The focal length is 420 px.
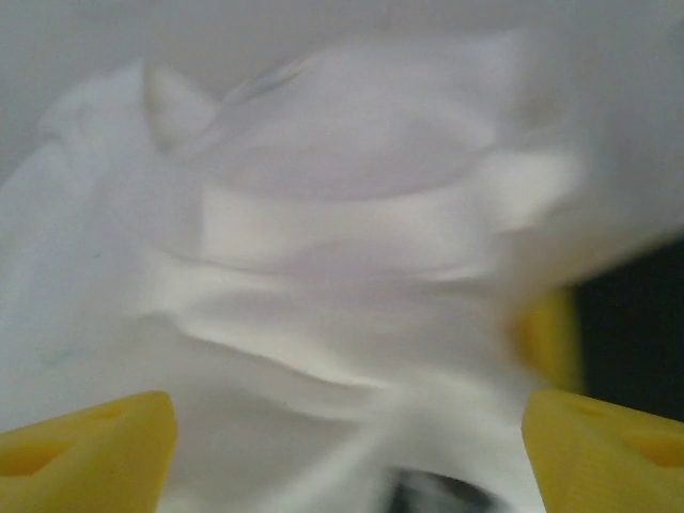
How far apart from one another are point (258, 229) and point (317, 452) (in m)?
0.090

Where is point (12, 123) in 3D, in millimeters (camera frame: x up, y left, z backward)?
(59, 146, -184)

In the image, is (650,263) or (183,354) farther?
(183,354)

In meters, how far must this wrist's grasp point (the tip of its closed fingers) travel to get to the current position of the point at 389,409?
0.072

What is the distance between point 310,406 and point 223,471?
38mm

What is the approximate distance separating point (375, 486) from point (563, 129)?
177 millimetres

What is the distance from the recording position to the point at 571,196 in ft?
0.616

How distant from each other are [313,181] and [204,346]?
82 millimetres

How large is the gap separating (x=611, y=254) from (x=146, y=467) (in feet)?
0.620

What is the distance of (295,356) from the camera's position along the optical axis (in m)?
0.162

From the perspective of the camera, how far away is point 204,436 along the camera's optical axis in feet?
0.503

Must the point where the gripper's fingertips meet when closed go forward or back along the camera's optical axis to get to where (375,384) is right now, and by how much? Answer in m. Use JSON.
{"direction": "forward", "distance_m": 0.068}

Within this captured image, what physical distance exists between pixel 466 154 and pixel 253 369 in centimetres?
13.1

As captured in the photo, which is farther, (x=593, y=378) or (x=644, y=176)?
(x=644, y=176)

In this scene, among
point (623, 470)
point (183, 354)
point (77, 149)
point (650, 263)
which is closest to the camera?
point (623, 470)

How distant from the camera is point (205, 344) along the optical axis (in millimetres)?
162

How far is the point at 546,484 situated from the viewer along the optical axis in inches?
3.37

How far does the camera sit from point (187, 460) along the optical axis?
5.95 inches

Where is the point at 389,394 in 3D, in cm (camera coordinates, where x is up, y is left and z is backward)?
(-5.3, -1.8, -16.0)

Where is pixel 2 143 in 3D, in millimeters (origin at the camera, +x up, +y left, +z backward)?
(49, 148, -181)

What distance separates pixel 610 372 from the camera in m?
0.104

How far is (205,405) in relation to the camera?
156 mm

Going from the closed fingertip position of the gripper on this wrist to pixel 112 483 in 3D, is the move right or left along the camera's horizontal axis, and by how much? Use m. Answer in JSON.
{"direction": "left", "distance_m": 0.041}

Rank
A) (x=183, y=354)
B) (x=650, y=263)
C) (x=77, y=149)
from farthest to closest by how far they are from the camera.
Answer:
(x=77, y=149), (x=183, y=354), (x=650, y=263)

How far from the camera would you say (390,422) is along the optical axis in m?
0.158

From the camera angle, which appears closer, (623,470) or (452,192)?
(623,470)

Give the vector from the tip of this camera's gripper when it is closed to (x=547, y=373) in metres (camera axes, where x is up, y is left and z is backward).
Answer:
(0.001, -0.057, -0.025)
